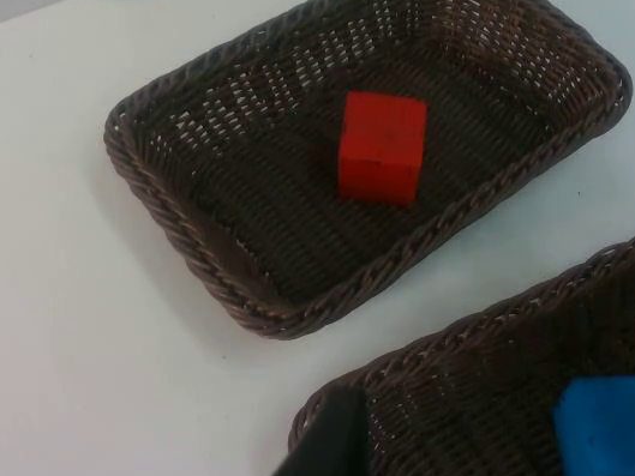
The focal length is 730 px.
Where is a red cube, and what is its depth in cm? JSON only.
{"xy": [382, 148], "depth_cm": 43.4}
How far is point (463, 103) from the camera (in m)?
0.524
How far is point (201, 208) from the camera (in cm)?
46.5
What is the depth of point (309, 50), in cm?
49.6
